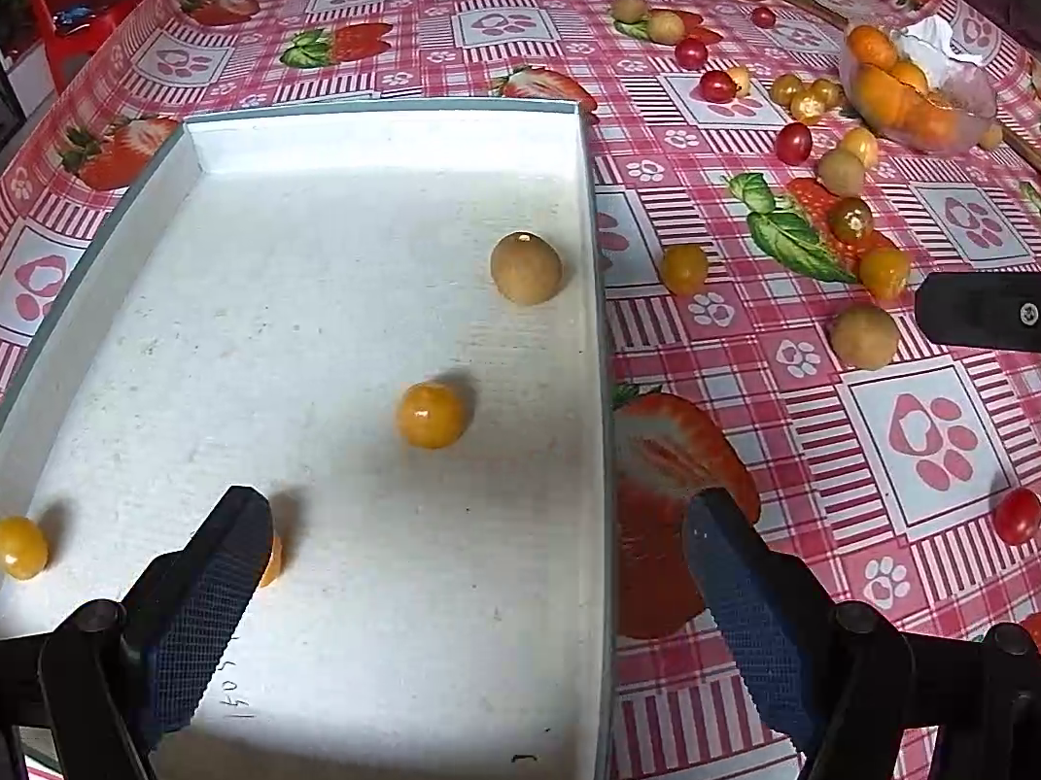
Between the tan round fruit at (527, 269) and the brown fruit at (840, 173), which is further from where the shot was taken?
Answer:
The brown fruit
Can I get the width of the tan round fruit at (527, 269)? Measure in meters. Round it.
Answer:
~0.03 metres
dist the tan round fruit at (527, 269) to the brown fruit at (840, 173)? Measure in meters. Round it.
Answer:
~0.18 metres
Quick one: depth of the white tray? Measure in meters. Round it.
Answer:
~0.25 metres
